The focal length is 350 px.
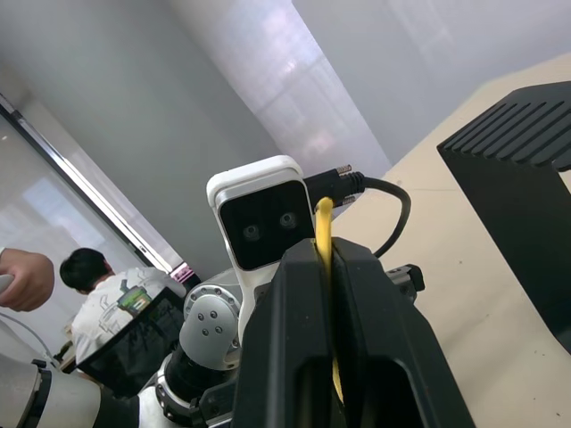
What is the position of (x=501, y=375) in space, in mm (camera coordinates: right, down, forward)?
(154, 115, 248)

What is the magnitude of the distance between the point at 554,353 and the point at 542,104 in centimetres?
17.1

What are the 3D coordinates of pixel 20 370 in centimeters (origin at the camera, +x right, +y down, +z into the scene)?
(-18.9, 11.3, 25.4)

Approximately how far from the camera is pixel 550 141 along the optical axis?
15.0 cm

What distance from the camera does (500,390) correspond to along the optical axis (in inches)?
9.43

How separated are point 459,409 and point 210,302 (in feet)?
0.753

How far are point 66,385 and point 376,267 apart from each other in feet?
0.998

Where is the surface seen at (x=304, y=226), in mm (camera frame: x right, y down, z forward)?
(10, 6, 177)

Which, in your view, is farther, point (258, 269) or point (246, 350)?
point (258, 269)

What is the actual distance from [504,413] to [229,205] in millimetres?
222

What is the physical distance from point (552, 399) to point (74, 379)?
347mm

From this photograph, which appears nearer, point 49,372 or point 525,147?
point 525,147

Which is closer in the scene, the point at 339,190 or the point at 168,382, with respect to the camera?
the point at 339,190

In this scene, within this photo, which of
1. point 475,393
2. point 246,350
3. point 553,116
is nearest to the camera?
point 246,350

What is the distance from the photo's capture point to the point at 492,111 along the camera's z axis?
0.192 metres

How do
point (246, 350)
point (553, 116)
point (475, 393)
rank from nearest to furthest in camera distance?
point (246, 350), point (553, 116), point (475, 393)

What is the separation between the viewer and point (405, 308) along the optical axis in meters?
0.066

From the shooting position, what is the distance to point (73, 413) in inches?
10.45

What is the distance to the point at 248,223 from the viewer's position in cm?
16.8

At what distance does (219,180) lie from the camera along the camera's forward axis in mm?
171

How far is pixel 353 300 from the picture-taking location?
0.219ft

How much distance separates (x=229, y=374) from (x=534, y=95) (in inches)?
10.98

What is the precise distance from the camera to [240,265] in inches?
6.92
